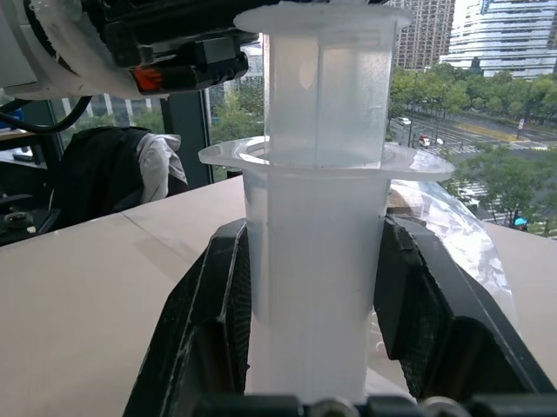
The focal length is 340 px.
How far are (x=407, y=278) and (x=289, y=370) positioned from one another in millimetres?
45

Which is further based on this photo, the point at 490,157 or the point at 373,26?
the point at 490,157

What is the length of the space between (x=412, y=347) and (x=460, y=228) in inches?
12.35

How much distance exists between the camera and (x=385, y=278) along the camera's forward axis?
0.078 m

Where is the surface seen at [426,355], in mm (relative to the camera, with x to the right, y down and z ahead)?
(28, 27, 62)

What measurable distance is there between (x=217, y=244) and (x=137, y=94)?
10.8cm

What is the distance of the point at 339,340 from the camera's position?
0.089 metres

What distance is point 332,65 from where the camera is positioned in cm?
7.0

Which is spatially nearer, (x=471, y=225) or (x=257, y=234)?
(x=257, y=234)

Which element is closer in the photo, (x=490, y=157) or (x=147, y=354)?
(x=147, y=354)

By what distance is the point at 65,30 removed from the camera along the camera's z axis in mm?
135

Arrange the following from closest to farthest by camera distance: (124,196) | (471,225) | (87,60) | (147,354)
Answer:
(147,354) → (87,60) → (471,225) → (124,196)

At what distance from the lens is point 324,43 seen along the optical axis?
69mm

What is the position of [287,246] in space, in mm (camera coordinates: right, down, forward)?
(3, 9, 81)

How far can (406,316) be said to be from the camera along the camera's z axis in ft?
0.225

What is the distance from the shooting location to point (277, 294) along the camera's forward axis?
86 millimetres

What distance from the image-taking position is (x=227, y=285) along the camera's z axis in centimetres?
6.5

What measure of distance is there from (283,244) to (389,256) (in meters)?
0.024

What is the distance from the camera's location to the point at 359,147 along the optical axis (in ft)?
0.249

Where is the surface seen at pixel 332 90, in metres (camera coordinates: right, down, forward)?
(0.012, -0.025, 0.072)

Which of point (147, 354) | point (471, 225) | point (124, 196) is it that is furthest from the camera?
point (124, 196)

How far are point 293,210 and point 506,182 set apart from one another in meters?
1.108

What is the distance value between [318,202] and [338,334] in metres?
0.036
